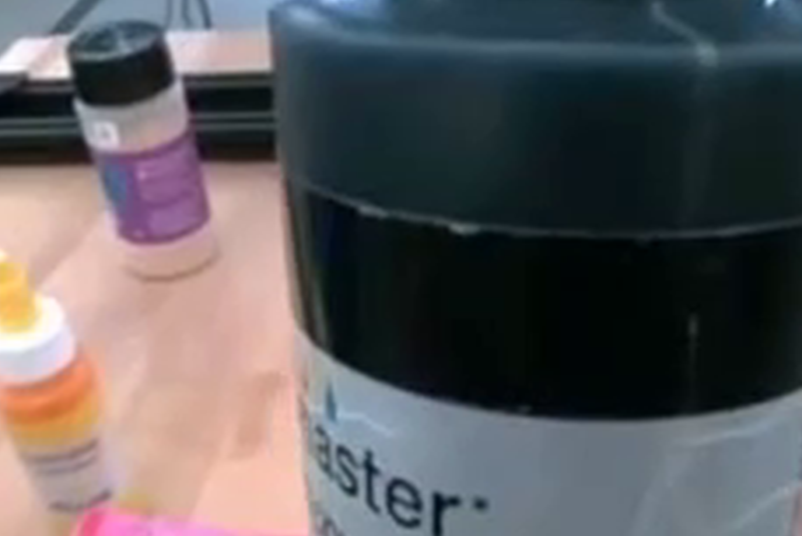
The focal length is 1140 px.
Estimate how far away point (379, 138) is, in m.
0.054
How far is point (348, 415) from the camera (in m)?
0.063
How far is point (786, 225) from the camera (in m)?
0.053
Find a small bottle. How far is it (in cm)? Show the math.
Position in the image: (131, 106)
Edges: (111, 26), (173, 275)
Apparent span = √((173 − 111)² + (275 − 26)²) = 257 px
Real span ≈ 11.3 cm
Distance = focal length × real span ÷ apparent span = 1140 × 11.3 ÷ 257 = 50.1 cm
